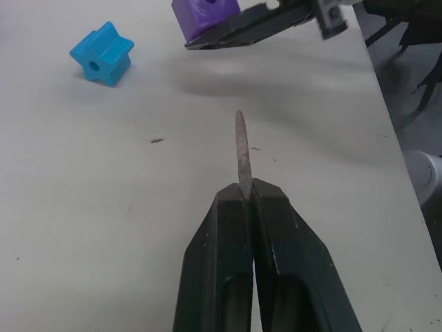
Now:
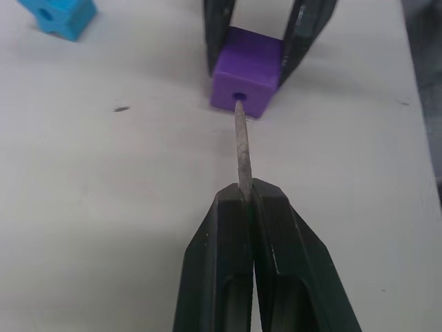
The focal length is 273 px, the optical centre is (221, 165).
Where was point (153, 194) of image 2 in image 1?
[188, 208]
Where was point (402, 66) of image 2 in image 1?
[378, 108]
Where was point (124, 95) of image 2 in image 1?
[158, 129]
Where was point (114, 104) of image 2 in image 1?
[150, 136]
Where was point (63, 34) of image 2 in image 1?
[106, 81]
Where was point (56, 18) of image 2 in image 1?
[102, 69]
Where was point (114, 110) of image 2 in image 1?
[150, 141]
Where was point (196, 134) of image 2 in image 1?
[220, 160]
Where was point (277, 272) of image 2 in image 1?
on the gripper
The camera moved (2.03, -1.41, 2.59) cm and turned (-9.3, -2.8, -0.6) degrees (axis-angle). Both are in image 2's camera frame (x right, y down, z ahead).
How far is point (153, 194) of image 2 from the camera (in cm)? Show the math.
Same point in image 1: (188, 208)
Lens distortion: small
Without the rotation = (188, 208) rotated by (9.3, 2.8, 0.6) degrees = (202, 163)
Shift in x = 202 - 153 = 49 px
Pixels from centre = 202 - 221 = -19 px
Depth = (focal length · move right - pixels from centre · move ahead) / shift = (273 · 2.03 - (-19) · 2.59) / 49 = (554.19 - (-49.21)) / 49 = 603.4 / 49 = 12.3 cm
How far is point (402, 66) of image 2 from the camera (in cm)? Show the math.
Same point in image 1: (378, 108)
Lens distortion: small
Without the rotation = (378, 108) rotated by (9.3, 2.8, 0.6) degrees = (406, 59)
Shift in y = 59 - 66 = -7 px, too small to triangulate
Depth by eye ≈ 17.2 cm
